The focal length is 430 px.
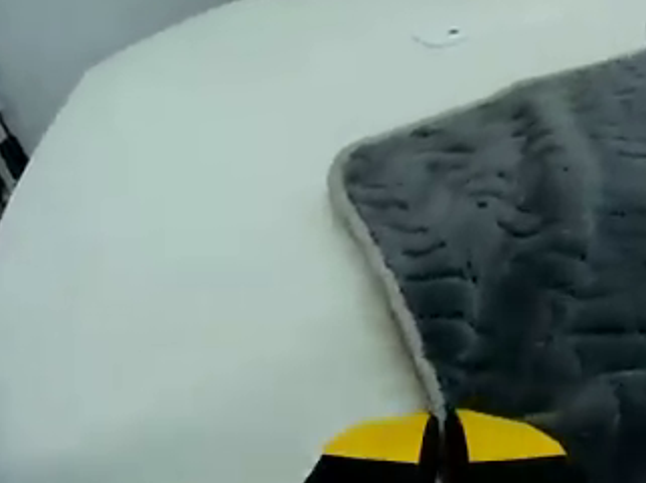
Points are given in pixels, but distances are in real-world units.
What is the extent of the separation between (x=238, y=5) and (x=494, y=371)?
838 mm

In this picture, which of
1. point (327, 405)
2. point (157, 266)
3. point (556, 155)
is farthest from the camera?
point (157, 266)

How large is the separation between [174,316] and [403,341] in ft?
0.353

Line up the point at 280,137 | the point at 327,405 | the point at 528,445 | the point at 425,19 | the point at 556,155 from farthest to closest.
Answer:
1. the point at 425,19
2. the point at 280,137
3. the point at 556,155
4. the point at 327,405
5. the point at 528,445

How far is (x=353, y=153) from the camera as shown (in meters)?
0.226

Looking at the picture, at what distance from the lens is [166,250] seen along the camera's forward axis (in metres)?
0.227

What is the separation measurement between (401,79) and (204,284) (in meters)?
0.207

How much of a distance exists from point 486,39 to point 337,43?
0.149 meters

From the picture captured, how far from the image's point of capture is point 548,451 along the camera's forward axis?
0.075m

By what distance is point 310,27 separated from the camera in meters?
0.472

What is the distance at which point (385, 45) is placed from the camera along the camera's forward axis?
365 millimetres

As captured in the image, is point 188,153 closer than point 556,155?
No

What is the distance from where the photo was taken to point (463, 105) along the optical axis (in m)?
0.245

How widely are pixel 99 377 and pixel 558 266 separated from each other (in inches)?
8.14

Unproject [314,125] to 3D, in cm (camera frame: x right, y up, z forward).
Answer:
(-0.7, 7.6, 27.9)

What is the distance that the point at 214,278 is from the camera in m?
0.200

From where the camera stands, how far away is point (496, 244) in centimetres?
15.9

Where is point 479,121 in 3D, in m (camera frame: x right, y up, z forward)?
(0.087, 0.069, 0.223)

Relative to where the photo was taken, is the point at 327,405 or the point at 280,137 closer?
the point at 327,405

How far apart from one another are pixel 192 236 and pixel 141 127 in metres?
0.208

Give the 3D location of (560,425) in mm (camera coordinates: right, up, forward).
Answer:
(66, -56, 102)

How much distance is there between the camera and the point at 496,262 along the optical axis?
0.153 m

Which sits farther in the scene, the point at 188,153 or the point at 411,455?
the point at 188,153
